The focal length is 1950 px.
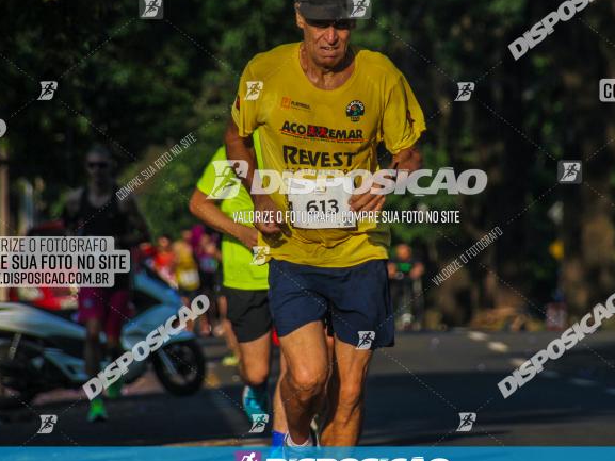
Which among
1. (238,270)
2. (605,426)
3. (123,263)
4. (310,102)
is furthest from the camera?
(123,263)

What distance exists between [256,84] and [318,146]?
355mm

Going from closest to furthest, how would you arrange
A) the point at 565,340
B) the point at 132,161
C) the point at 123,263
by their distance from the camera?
the point at 123,263 → the point at 132,161 → the point at 565,340

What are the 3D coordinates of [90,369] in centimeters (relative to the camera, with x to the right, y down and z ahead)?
(-169, 108, 1526)

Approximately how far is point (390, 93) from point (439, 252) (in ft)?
122

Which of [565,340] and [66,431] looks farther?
[565,340]

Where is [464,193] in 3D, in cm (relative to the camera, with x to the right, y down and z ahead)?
(339, -81, 4217)

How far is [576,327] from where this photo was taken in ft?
76.6

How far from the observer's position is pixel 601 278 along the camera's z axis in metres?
33.3

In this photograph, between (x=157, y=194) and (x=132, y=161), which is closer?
(x=132, y=161)

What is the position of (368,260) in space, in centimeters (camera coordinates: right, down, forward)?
(24, 12, 776)

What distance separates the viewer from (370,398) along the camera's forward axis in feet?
52.7

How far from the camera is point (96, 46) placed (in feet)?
52.5

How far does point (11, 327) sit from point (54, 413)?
32.4 inches

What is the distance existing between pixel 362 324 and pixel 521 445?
4.12 meters

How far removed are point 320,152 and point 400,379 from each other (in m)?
11.2

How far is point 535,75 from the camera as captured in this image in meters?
43.3

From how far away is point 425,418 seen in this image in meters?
13.9

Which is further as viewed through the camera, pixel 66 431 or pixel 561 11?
pixel 561 11

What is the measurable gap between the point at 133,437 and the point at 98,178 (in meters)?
2.76

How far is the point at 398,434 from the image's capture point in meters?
12.7

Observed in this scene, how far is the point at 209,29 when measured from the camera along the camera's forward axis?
94.1 ft

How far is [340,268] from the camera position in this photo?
25.3 ft
